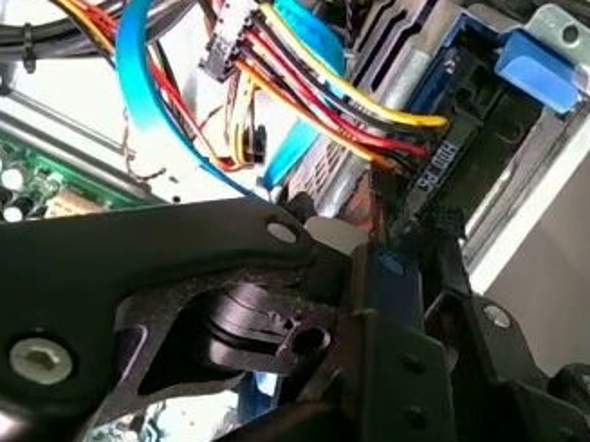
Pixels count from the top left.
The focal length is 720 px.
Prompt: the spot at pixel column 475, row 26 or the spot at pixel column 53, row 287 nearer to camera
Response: spot at pixel column 53, row 287

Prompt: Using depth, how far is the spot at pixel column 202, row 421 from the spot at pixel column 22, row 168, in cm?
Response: 14.5

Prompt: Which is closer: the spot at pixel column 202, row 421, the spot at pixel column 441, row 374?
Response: spot at pixel column 441, row 374

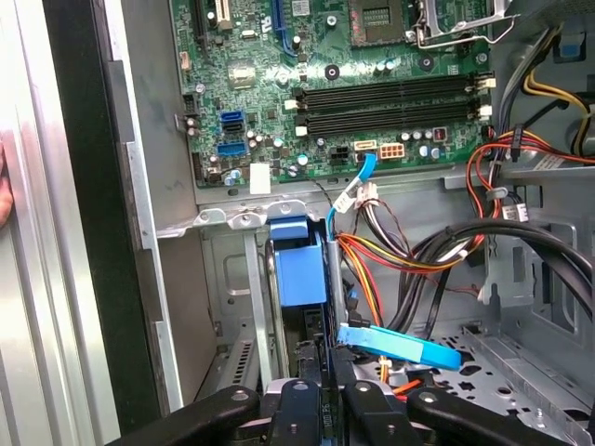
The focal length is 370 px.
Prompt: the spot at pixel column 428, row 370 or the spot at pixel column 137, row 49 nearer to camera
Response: spot at pixel column 137, row 49

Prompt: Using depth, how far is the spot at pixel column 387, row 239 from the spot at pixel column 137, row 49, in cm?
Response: 21.5

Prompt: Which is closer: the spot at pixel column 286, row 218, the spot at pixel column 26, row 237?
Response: spot at pixel column 286, row 218

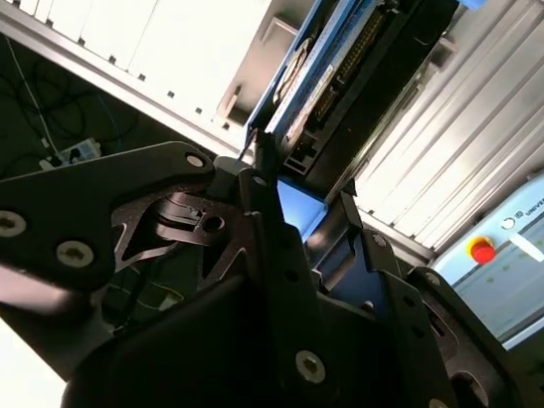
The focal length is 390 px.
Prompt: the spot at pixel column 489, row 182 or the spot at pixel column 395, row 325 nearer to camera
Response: spot at pixel column 395, row 325

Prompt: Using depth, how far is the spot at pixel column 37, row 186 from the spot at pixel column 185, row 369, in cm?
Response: 4.5

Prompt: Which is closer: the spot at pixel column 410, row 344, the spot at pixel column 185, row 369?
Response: spot at pixel column 185, row 369

